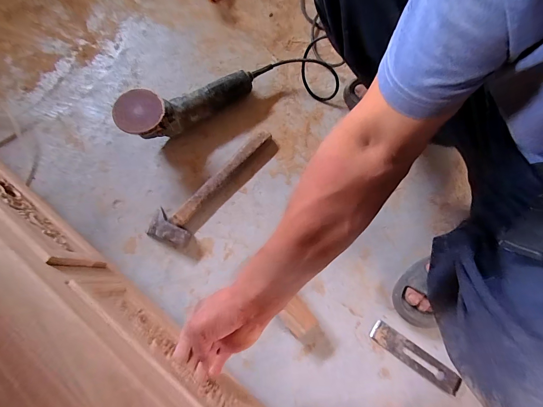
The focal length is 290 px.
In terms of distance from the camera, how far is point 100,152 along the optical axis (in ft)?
2.06

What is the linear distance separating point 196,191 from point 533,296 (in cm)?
52.2

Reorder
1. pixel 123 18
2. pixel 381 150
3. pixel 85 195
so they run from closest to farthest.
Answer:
1. pixel 381 150
2. pixel 85 195
3. pixel 123 18

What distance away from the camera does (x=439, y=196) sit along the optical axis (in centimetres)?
59.7

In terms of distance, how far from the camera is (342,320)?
543mm

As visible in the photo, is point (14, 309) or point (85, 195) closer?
point (14, 309)

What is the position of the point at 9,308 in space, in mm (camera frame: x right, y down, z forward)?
(-275, 110, 300)

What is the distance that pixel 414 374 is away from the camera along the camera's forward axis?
1.721 feet

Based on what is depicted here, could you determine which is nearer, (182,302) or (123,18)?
(182,302)

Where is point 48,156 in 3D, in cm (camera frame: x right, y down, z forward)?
(-48.6, -10.2, 62.3)

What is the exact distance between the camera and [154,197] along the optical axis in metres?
0.61

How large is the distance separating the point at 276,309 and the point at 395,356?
0.33 meters

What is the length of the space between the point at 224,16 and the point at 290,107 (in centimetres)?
30.3

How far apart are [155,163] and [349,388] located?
1.928ft

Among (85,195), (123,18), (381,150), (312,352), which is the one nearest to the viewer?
(381,150)

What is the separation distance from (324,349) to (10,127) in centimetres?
82.1

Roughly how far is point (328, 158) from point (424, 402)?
0.51m

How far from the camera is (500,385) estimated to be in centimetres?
20.7

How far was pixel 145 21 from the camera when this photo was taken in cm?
70.2

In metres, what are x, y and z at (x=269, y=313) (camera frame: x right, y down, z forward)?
(-0.003, 0.134, 0.347)

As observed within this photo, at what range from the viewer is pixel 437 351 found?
0.54 m

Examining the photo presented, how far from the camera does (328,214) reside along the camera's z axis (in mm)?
302

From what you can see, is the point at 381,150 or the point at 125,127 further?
the point at 125,127
